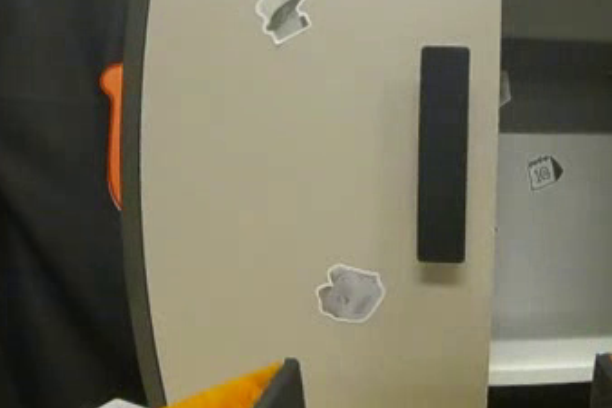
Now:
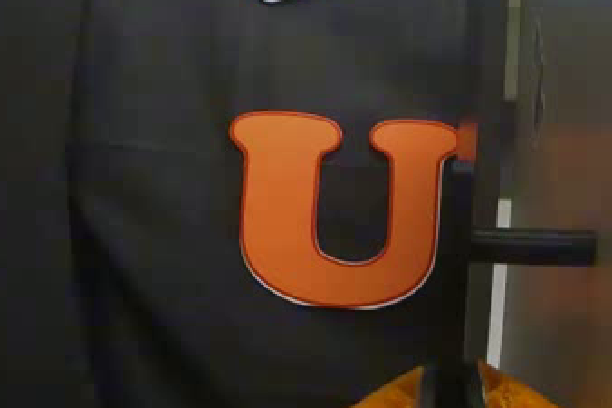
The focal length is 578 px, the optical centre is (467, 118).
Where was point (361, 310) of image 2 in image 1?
hidden
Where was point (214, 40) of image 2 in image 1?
[92, 5]
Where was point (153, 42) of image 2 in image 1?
[41, 9]
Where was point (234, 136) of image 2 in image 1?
[103, 86]
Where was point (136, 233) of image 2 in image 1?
[26, 172]
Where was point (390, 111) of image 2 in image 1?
hidden
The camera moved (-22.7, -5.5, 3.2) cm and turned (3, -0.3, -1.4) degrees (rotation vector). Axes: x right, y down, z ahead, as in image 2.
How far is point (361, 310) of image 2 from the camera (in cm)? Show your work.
Same point in image 1: hidden, so can't triangulate
Depth ≈ 66.0 cm
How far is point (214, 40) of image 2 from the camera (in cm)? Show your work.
Same point in image 1: (92, 5)
Lens distortion: too large to triangulate
Depth ≈ 69.6 cm
